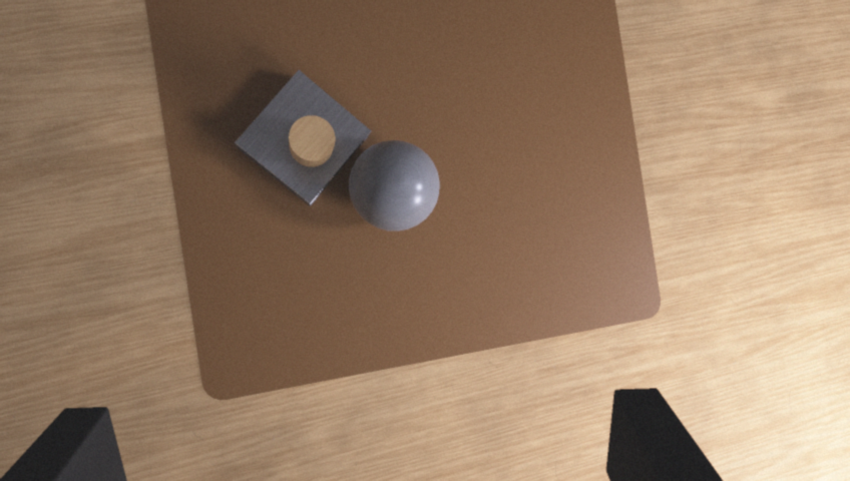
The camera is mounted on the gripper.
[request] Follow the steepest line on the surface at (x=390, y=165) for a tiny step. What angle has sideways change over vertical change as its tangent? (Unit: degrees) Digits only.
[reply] 67
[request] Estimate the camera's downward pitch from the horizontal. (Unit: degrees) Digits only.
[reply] 78
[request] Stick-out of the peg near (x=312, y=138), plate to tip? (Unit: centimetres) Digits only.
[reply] 3
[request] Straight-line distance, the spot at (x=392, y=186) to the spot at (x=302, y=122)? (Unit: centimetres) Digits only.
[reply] 8
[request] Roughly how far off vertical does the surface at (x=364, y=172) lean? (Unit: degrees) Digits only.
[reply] 39
